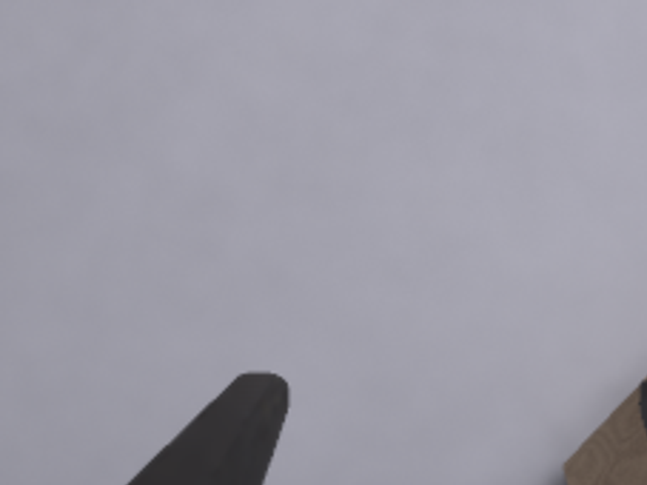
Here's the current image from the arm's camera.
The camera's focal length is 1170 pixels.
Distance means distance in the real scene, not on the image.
- Now find how far point (466,346) is from point (64,466).
- 9.3 cm
- What distance is point (608,72) from the camera at?
- 24.3 cm
- Work out how far point (272,164) is from point (608,72).
- 7.5 cm
- What depth does the camera see point (84,340) at?
- 26.6 cm
- How far does point (64,466) lie from the point of view of this shot?
- 27.3 cm
- For this image, is point (272,164) less than 40 cm away from the camera? Return a boolean.
- true
